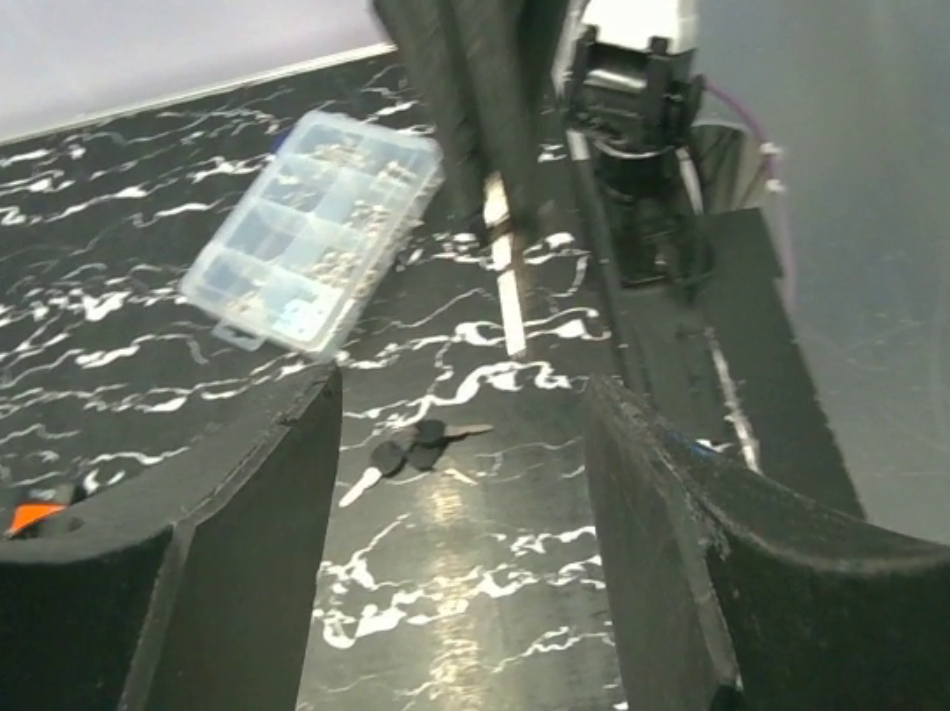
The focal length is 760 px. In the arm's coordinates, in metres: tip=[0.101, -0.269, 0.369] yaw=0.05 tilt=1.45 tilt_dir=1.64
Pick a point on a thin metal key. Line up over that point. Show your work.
Thin metal key: at (387, 457)
Spot straight below the gripper: (564, 651)
Error right in the picture ≈ -0.113 m
Error up in the picture ≈ 0.125 m
Picture right, in the arm's axes = (cos(yaw), sin(yaw)) = (cos(0.05), sin(0.05)) = (0.999, 0.050)
Picture up, in the arm's axes = (-sin(yaw), cos(yaw)) = (-0.050, 0.999)
Move = error right × picture right + error up × picture up = -0.113 × (0.999, 0.050) + 0.125 × (-0.050, 0.999) = (-0.119, 0.119) m
Target = tip + move = (0.101, -0.269) + (-0.119, 0.119) = (-0.018, -0.150) m
Distance to move = √((-0.119)² + 0.119²) = 0.168 m
Lined up before moving (within 0.02 m)? 0.168 ≥ 0.02, so no
